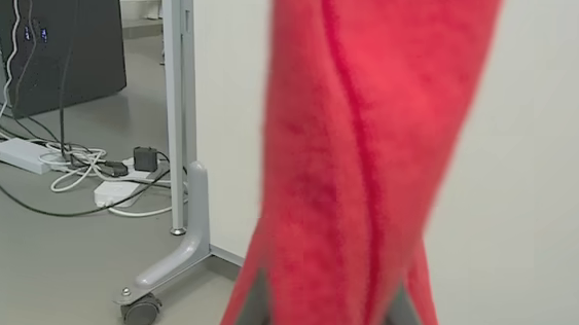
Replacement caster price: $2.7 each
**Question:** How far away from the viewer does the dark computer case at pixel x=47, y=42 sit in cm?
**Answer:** 185.9

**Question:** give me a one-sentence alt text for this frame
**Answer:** A red cloth hangs close to the camera in front of a white board on a wheeled stand, with cables on the floor behind.

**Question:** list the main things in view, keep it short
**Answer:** red fabric, white panel on wheeled stand, cables, power strips, black box, grey floor

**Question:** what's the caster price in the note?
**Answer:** $2.7 each

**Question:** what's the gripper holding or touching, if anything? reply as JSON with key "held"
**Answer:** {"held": "red cloth"}

